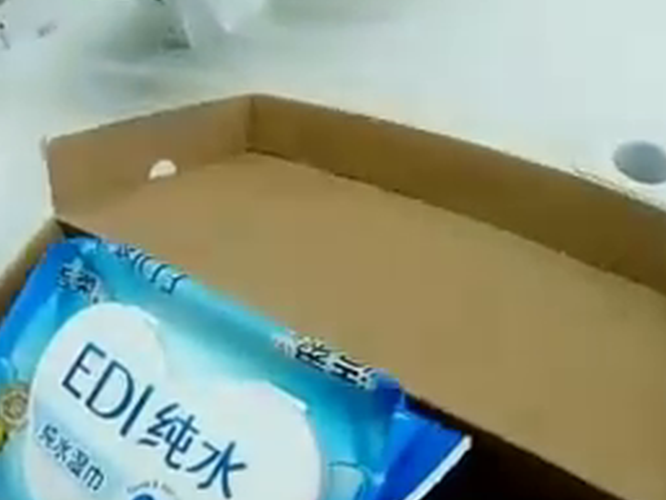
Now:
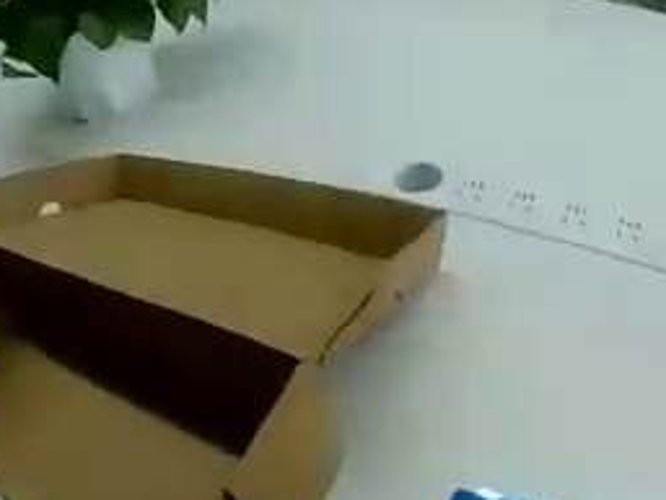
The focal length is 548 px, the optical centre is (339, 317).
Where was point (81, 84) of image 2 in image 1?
[186, 1]
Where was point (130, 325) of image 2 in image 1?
hidden
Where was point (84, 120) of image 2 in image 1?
[186, 45]
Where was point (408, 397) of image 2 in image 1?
out of view
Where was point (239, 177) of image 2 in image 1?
[437, 144]
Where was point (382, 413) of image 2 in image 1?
out of view
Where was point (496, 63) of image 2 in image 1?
out of view
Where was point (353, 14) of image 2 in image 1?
out of view
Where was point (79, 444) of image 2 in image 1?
out of view
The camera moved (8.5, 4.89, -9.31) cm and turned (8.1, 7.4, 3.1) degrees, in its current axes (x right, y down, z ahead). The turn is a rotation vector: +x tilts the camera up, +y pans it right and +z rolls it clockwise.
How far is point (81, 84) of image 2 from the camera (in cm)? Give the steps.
Match in image 1: (186, 1)
Lens distortion: too large to triangulate
Depth by eye ≈ 59.0 cm
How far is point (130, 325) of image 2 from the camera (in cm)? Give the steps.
Match in image 1: hidden, so can't triangulate
Depth by eye ≈ 28.2 cm
